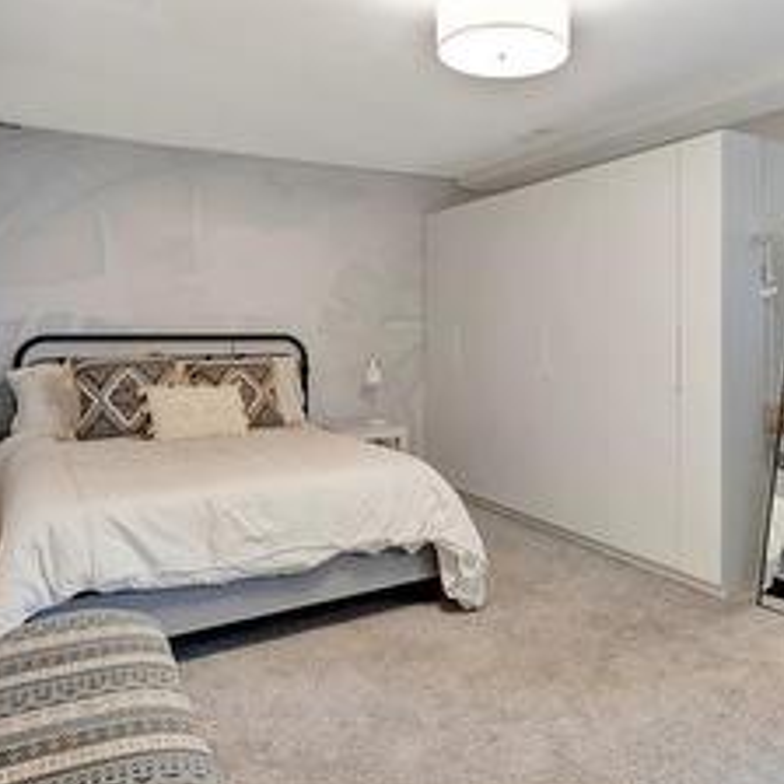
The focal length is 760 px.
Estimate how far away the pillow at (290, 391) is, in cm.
440.8
